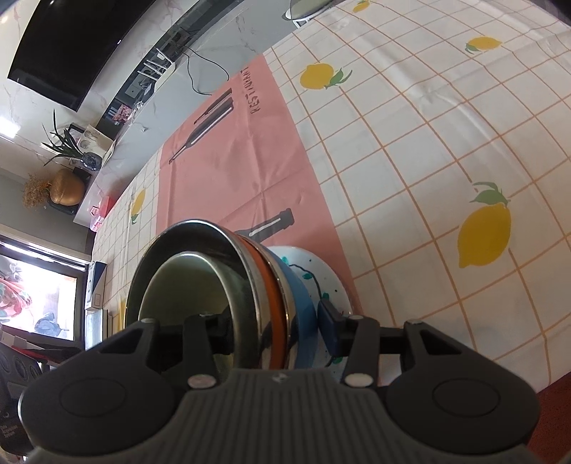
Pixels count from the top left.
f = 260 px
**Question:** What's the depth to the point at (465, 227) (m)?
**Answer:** 0.156 metres.

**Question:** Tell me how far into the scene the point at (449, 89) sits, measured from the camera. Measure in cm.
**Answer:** 18.4 centimetres.

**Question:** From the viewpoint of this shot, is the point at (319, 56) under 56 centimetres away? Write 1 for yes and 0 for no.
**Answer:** 1

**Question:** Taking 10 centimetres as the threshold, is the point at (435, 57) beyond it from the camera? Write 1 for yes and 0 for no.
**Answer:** 1

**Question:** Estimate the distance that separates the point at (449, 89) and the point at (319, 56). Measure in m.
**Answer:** 0.196 metres.

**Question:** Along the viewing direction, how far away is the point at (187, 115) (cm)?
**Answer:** 141.8 centimetres.

